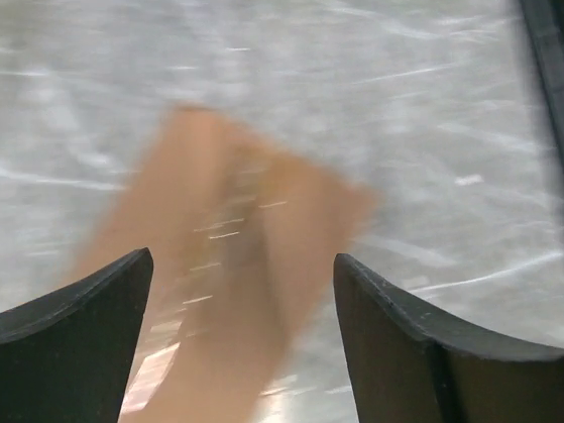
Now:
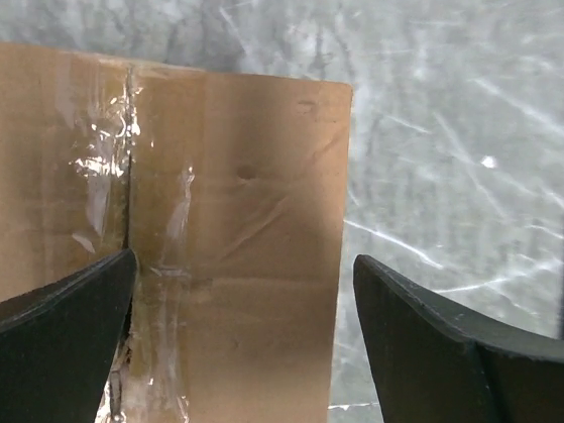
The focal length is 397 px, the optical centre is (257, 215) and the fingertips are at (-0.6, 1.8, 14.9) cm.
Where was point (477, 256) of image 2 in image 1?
[484, 251]
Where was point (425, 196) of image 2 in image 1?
[426, 210]
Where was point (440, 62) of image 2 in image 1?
[413, 118]
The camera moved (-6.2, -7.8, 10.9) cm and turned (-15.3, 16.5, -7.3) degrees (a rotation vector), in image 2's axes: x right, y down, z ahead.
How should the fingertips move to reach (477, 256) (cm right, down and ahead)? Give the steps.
Same point in image 1: (484, 251)
Lens distortion: small
Corrected for the turn = (484, 251) rotated by (15.3, -16.5, 7.3) degrees = (352, 165)
Parallax in x = 352 - 477 = -125 px
Pixels from centre = 352 - 257 = 95 px
Depth = (focal length * move right - pixels from centre * move ahead) / parallax = (397 * (-6.2) - 95 * 10.9) / (-125) = (-2461.4 - 1035.5) / (-125) = -3496.9 / (-125) = 28.0 cm
Right of the camera ≈ 15.8 cm
Down from the camera ≈ 3.0 cm
Offset = (right, down, depth) - fingertips = (15.8, 3.0, 28.0) - (-0.6, 1.8, 14.9) = (16.4, 1.2, 13.1) cm
Is that point where the fingertips would close? no
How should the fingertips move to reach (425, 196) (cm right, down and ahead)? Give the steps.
Same point in image 1: (426, 210)
Lens distortion: small
Corrected for the turn = (426, 210) rotated by (15.3, -16.5, 7.3) degrees = (312, 119)
Parallax in x = 312 - 425 = -113 px
Pixels from centre = 312 - 257 = 55 px
Depth = (focal length * move right - pixels from centre * move ahead) / parallax = (397 * (-6.2) - 55 * 10.9) / (-113) = (-2461.4 - 599.5) / (-113) = -3060.9 / (-113) = 27.1 cm
Right of the camera = (x - centre x) * depth / focal length = (425 - 257) * 27.1 / 397 = 11.5 cm
Down from the camera = (y - centre y) * depth / focal length = (196 - 215) * 27.1 / 397 = -1.3 cm
Offset = (right, down, depth) - fingertips = (11.5, -1.3, 27.1) - (-0.6, 1.8, 14.9) = (12.1, -3.1, 12.2) cm
Is that point where the fingertips would close? no
